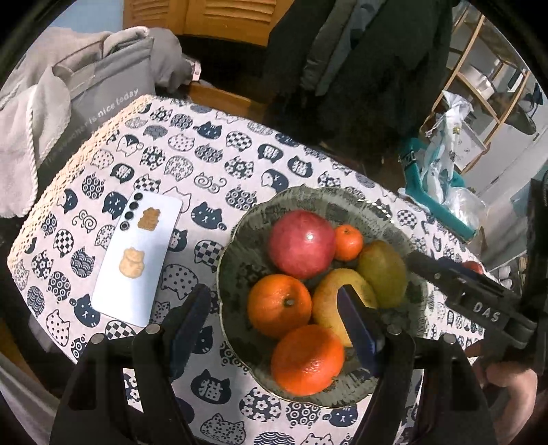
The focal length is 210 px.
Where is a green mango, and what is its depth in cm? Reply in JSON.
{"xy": [383, 271], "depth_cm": 19.9}
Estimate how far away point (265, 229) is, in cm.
25.9
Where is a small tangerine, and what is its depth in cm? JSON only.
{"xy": [348, 242], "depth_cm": 23.2}
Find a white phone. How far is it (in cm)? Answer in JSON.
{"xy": [136, 259], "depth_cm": 19.1}
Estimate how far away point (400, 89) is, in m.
0.393
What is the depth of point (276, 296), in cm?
17.4
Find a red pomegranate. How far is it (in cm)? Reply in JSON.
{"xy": [301, 244], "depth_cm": 18.6}
